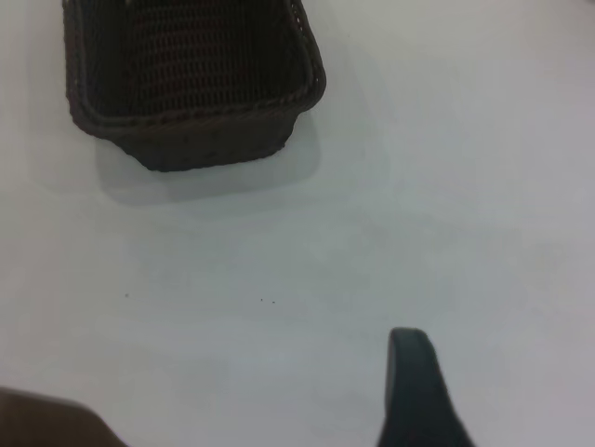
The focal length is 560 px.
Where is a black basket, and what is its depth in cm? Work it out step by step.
Location: (186, 121)
Edge pixels: (66, 86), (325, 86)
Size in the image = 325 - 66 = 259 px
Actual size ~ 19.9 cm
Distance = focal length * actual size / size in the image = 560 * 19.9 / 259 = 43.0 cm
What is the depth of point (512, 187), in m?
0.54
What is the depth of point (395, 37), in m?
0.63
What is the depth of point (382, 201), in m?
0.52
